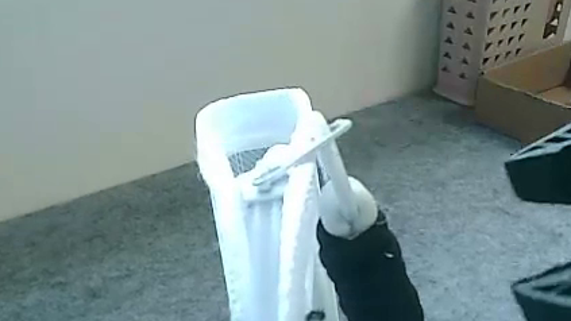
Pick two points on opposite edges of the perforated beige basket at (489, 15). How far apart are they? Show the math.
Physical size ≈ 15.0 cm
Opposite edges: (441, 11), (565, 22)
Apparent size = √((565 − 441)² + (22 − 11)²) = 124 px
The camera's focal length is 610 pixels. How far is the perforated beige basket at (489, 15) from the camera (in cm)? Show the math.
Depth = focal length × physical size ÷ apparent size = 610 × 15.0 ÷ 124 = 73.8 cm
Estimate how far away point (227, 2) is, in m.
0.580
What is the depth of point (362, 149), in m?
0.661
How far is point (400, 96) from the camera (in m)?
0.755
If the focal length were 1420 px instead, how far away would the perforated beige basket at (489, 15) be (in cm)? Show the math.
Depth = focal length × physical size ÷ apparent size = 1420 × 15.0 ÷ 124 = 171.8 cm
